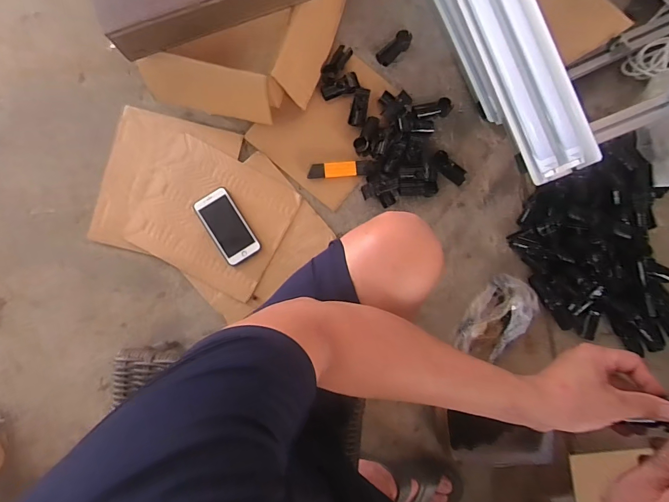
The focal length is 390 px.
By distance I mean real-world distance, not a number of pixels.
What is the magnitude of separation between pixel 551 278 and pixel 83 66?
3.636 ft

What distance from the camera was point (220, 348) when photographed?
26.7 centimetres

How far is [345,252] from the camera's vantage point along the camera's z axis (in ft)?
1.433

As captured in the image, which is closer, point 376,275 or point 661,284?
point 376,275

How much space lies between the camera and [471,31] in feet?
2.395

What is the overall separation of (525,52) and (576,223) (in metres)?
0.368

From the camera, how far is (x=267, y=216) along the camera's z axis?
2.753ft

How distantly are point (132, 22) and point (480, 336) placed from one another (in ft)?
2.895

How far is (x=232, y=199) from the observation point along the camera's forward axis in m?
0.833

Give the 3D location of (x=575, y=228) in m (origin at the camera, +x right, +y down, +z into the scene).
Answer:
(0.510, -0.048, 0.829)

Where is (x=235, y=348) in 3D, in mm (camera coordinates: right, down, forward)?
(-69, 68, 272)

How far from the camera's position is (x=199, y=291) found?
83.2 cm

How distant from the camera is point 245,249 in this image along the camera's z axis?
83.3 centimetres

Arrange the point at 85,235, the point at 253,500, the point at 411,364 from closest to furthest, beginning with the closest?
the point at 253,500
the point at 411,364
the point at 85,235

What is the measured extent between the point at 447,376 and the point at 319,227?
492mm

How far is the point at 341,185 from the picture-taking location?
2.795 ft

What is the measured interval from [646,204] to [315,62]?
0.796 meters

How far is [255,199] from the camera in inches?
32.94

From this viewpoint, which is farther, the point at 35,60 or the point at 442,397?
the point at 35,60

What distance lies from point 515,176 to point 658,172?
0.339 m

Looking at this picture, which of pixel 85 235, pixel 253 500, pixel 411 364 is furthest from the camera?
pixel 85 235

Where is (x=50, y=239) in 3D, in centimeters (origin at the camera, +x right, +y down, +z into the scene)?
(-60.2, -2.5, 83.2)
